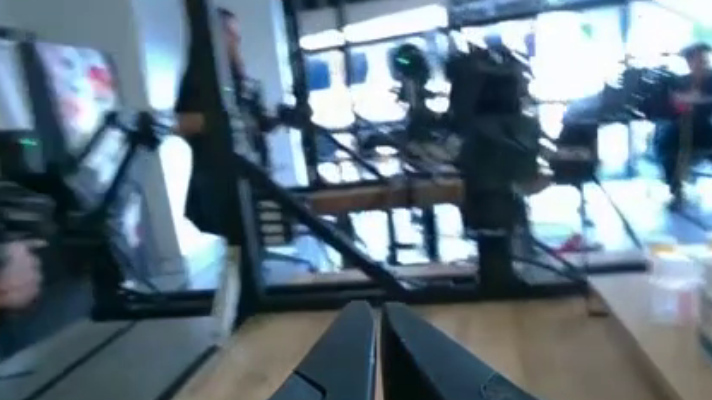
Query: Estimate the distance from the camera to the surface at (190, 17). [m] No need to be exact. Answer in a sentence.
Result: The surface at (190, 17) sits about 0.8 m away.
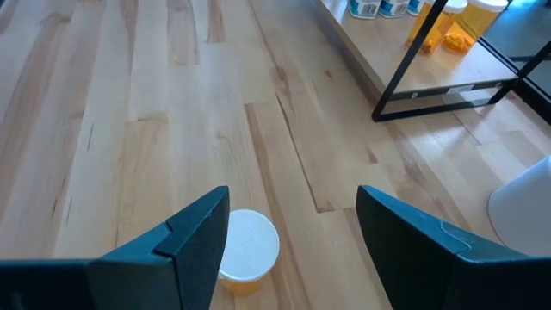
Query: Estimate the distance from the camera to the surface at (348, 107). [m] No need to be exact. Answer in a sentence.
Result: The surface at (348, 107) sits about 0.4 m away.
